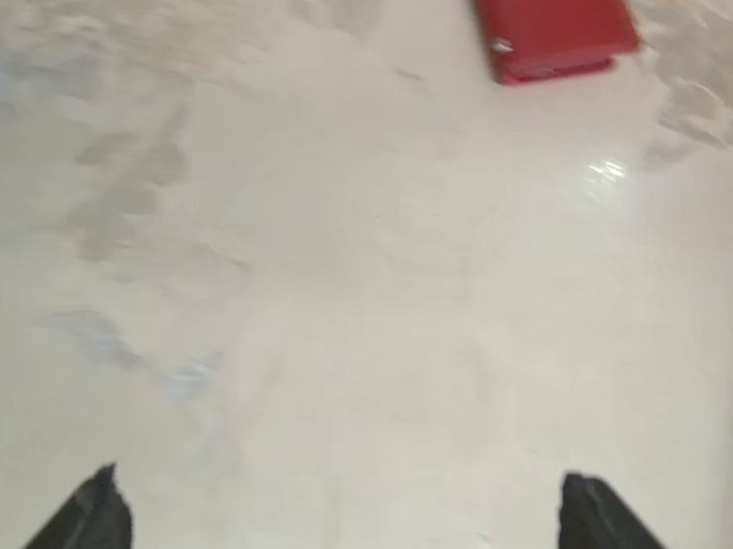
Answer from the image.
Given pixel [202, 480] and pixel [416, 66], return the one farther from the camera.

Pixel [416, 66]

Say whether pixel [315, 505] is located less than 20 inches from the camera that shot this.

Yes

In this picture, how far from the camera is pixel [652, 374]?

12.3 inches

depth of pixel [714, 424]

12.4 inches

